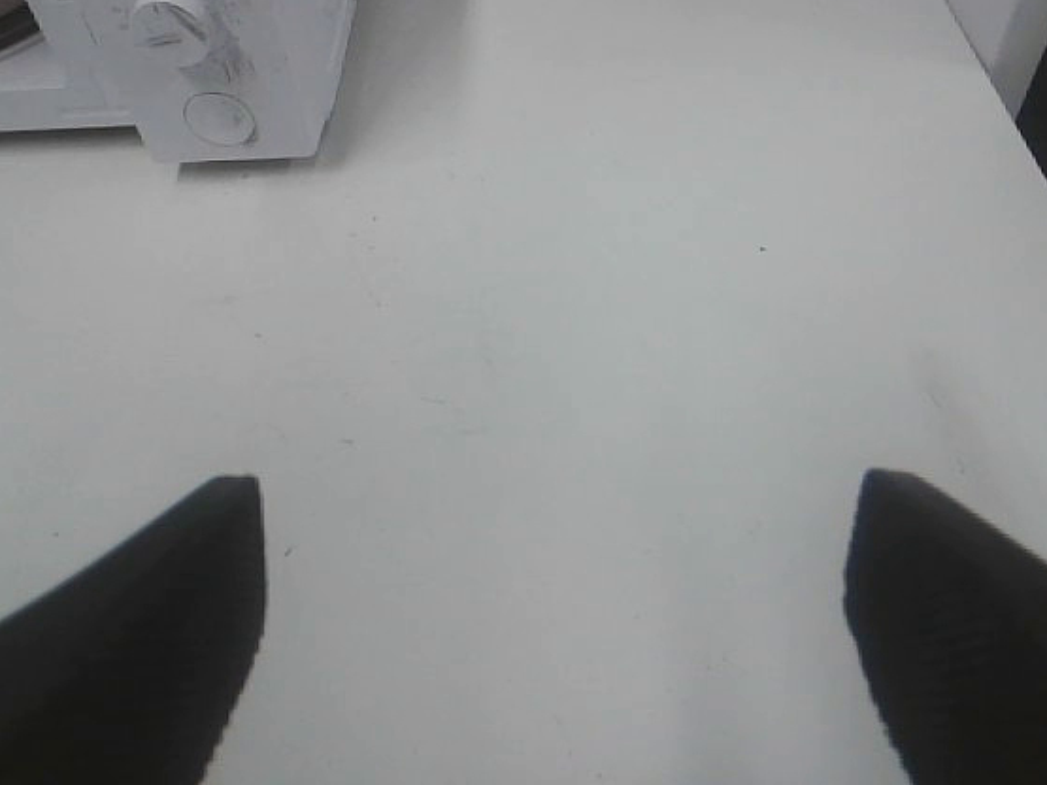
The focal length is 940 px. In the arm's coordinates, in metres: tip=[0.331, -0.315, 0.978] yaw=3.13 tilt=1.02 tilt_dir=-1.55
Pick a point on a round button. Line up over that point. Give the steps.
Round button: at (216, 116)
Going straight down, the gripper lands: below the picture
Gap right in the picture ≈ -0.183 m
Gap up in the picture ≈ 0.337 m
Picture right, in the arm's axes = (cos(yaw), sin(yaw)) = (cos(3.13), sin(3.13)) = (-1.000, 0.012)
Picture up, in the arm's axes = (-sin(yaw), cos(yaw)) = (-0.012, -1.000)
Move = gap right × picture right + gap up × picture up = -0.183 × (-1.000, 0.012) + 0.337 × (-0.012, -1.000) = (0.179, -0.339) m
New position = tip + move = (0.331, -0.315) + (0.179, -0.339) = (0.510, -0.654) m
Length of the move = √(0.179² + (-0.339)²) = 0.383 m
Lined up before the move (within 0.02 m)? 0.383 ≥ 0.02, so no
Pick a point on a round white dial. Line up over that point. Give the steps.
Round white dial: at (174, 21)
Going straight down, the gripper lands: below the picture
Gap right in the picture ≈ -0.179 m
Gap up in the picture ≈ 0.324 m
Picture right, in the arm's axes = (cos(yaw), sin(yaw)) = (cos(3.13), sin(3.13)) = (-1.000, 0.012)
Picture up, in the arm's axes = (-sin(yaw), cos(yaw)) = (-0.012, -1.000)
Move = gap right × picture right + gap up × picture up = -0.179 × (-1.000, 0.012) + 0.324 × (-0.012, -1.000) = (0.175, -0.326) m
New position = tip + move = (0.331, -0.315) + (0.175, -0.326) = (0.506, -0.641) m
Length of the move = √(0.175² + (-0.326)²) = 0.370 m
Lined up before the move (within 0.02 m)? 0.370 ≥ 0.02, so no
